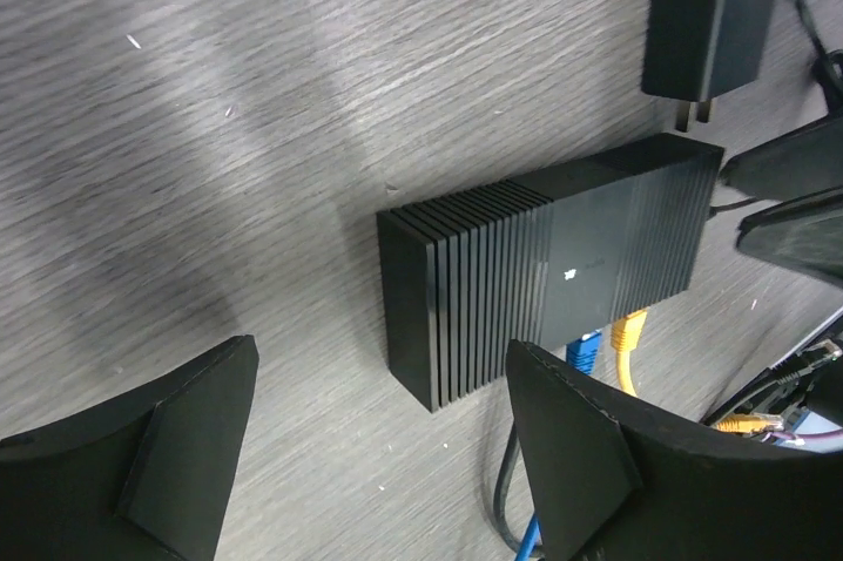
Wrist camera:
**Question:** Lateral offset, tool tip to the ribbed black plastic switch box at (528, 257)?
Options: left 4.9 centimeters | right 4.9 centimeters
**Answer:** right 4.9 centimeters

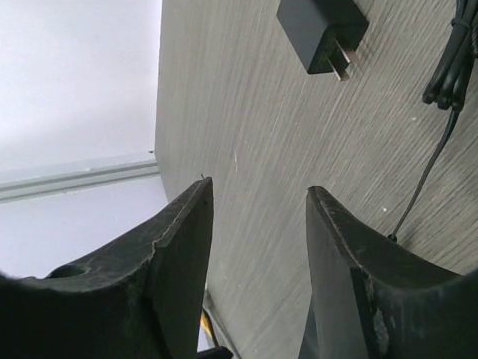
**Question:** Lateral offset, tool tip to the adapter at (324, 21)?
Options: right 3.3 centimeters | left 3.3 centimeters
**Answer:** right 3.3 centimeters

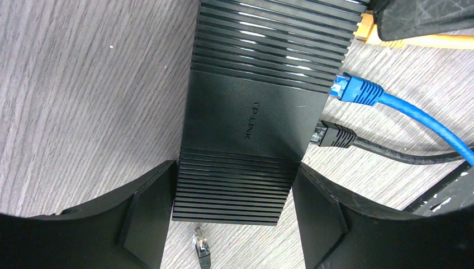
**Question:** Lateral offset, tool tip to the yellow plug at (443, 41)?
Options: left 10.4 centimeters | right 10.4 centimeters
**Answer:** right 10.4 centimeters

